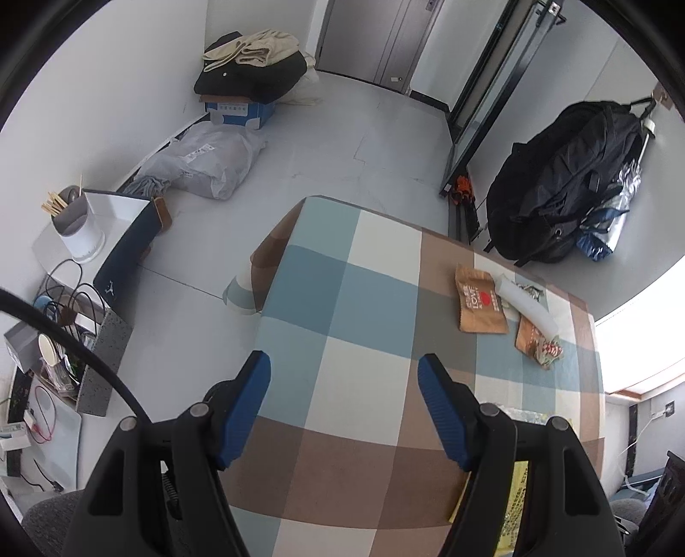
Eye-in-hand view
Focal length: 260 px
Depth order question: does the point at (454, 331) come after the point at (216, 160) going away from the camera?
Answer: no
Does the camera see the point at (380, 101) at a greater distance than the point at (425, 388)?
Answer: yes
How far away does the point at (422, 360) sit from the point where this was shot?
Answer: 0.107 metres
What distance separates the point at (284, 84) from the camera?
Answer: 0.784 metres
